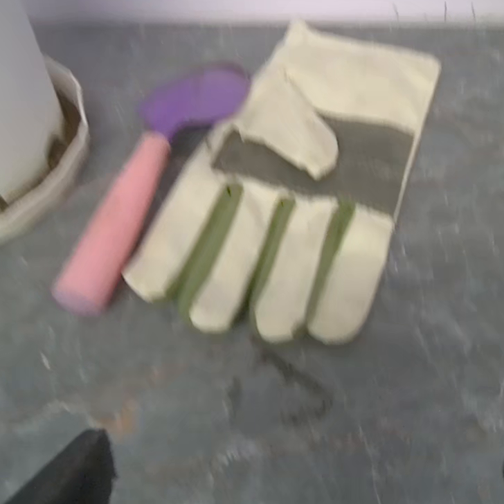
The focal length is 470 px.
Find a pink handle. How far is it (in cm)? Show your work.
Location: (131, 194)
Opposite edges: (71, 310), (166, 140)
Apparent span = √((166 − 71)² + (310 − 140)²) = 195 px
Physical span ≈ 10.9 cm
Distance = focal length × physical span / apparent span = 470 × 10.9 / 195 = 26.3 cm
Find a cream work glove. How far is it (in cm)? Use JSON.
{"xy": [284, 208], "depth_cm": 28.0}
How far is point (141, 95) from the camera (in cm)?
36.2
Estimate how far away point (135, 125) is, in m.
0.338
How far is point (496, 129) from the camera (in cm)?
34.7
